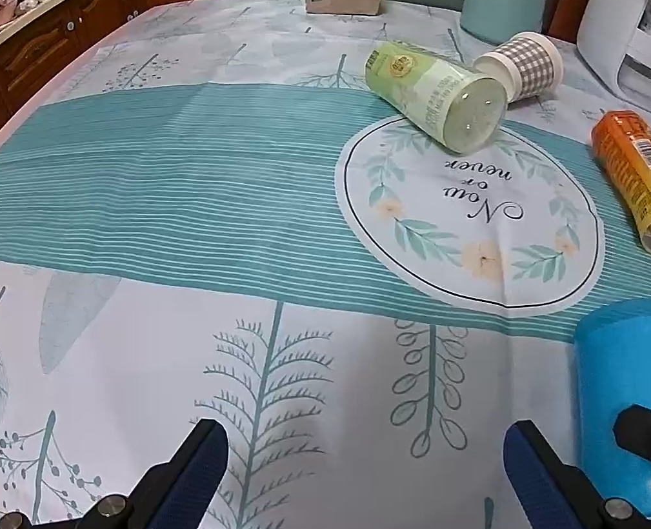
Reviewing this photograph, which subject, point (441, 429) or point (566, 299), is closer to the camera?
point (441, 429)

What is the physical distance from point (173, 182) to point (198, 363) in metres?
0.141

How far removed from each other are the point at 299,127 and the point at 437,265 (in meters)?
0.160

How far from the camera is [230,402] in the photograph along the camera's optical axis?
6.92 inches

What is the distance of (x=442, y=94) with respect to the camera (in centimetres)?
25.0

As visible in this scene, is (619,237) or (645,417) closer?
(645,417)

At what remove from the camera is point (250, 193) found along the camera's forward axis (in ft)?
0.847

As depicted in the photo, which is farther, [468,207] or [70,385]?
[468,207]

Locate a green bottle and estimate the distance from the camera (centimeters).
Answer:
(438, 96), 25.3 centimeters

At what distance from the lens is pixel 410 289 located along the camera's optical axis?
214mm

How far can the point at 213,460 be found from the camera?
0.329 feet

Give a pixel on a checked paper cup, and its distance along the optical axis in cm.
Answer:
(522, 66), 30.5 cm

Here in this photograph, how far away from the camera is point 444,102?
249mm

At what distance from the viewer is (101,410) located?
170 millimetres

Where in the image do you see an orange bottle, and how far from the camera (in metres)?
(644, 180), 0.226 metres

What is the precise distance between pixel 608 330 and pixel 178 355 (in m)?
0.213

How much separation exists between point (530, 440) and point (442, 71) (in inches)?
9.92

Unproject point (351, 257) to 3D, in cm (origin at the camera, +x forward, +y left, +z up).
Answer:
(22.6, -1.5, 0.4)

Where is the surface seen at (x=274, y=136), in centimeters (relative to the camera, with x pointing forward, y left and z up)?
(29.5, 4.0, 9.9)

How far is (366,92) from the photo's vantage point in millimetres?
341
